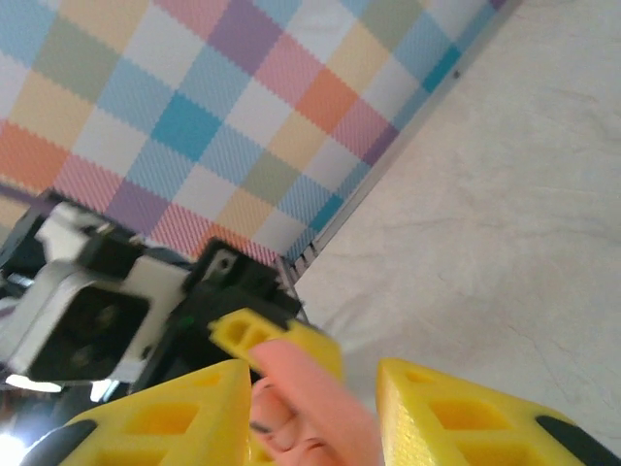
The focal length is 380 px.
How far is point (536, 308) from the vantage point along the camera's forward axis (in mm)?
378

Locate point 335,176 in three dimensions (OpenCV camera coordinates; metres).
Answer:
(0.058, -0.115, 0.757)

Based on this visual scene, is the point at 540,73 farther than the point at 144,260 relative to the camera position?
Yes

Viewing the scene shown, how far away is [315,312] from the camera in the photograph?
641 mm

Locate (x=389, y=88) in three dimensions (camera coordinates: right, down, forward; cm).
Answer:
(15.3, -26.7, 69.6)

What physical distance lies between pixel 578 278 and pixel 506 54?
1.190 ft

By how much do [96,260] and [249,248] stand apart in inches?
25.12

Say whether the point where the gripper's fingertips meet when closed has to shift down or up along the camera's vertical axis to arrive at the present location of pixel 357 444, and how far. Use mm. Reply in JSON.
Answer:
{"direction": "down", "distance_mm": 25}

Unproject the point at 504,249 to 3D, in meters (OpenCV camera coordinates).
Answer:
(0.225, 0.018, 0.430)

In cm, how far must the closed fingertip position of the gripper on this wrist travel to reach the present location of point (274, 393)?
4.9

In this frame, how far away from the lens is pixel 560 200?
404mm

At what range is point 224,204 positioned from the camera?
2.362 ft

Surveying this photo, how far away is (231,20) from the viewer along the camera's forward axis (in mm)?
569

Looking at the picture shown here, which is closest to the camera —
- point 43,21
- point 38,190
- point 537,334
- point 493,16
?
point 537,334

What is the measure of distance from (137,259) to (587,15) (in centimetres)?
60.2

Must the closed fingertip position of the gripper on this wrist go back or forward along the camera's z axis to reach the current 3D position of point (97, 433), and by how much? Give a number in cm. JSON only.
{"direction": "back", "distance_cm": 3.3}

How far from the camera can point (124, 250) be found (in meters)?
0.159

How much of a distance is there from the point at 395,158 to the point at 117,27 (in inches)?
18.42

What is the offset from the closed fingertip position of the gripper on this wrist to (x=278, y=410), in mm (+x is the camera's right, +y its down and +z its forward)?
(-11, 26, 39)

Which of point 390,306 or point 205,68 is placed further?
point 205,68

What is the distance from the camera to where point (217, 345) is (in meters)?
0.183

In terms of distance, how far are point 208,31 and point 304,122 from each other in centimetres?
21.1

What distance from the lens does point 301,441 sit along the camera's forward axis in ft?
0.412

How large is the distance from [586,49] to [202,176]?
0.581 metres

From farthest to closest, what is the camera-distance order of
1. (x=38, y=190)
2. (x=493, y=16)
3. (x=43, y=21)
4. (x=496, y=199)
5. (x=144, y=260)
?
(x=493, y=16)
(x=38, y=190)
(x=43, y=21)
(x=496, y=199)
(x=144, y=260)

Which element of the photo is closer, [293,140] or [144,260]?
[144,260]

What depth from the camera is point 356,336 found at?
0.548m
